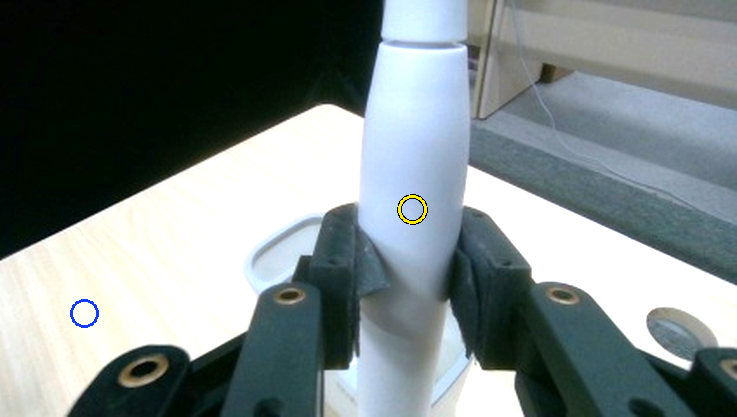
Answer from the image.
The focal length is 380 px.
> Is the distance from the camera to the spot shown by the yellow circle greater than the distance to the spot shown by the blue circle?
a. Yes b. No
b
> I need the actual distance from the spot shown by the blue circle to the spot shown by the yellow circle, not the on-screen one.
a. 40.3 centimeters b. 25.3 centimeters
a
